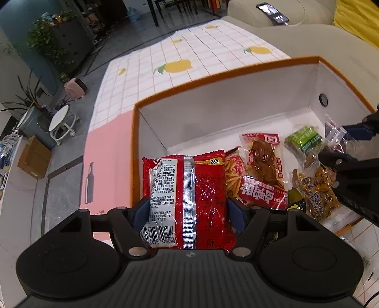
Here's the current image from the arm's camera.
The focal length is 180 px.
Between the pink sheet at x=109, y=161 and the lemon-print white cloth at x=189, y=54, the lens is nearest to the pink sheet.
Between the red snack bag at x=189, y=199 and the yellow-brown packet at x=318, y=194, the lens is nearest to the red snack bag.
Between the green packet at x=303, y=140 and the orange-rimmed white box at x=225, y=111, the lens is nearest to the green packet.
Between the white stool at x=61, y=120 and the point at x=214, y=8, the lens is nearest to the white stool at x=61, y=120.
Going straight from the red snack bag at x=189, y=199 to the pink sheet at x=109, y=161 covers 27 cm.
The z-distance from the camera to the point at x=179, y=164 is 15 cm.
